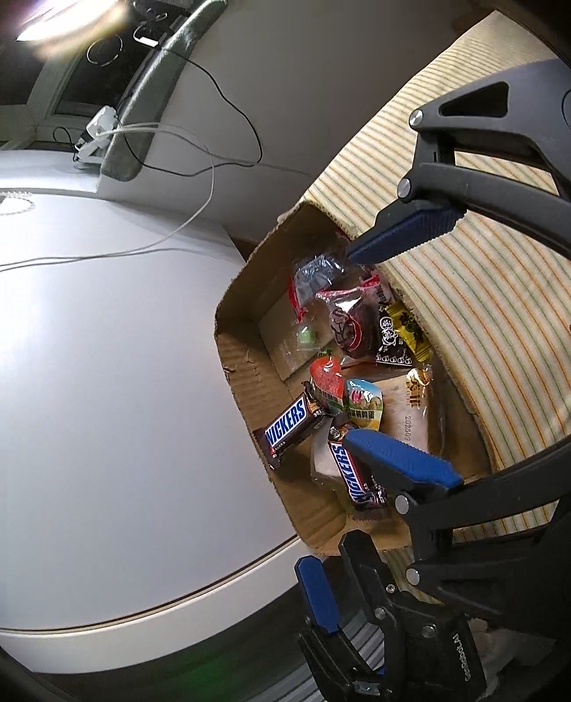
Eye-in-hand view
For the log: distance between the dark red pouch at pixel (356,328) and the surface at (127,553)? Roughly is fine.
25 cm
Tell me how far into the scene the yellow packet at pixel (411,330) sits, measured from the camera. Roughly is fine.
17 cm
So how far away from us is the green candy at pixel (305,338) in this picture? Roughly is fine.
24 cm
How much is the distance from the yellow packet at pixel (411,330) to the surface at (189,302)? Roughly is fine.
30 cm
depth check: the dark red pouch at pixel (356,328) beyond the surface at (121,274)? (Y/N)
N
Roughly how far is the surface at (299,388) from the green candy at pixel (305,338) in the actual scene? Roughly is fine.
6 cm
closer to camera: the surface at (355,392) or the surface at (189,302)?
the surface at (355,392)
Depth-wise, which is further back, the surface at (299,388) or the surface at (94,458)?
the surface at (299,388)
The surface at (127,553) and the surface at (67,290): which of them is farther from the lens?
the surface at (67,290)
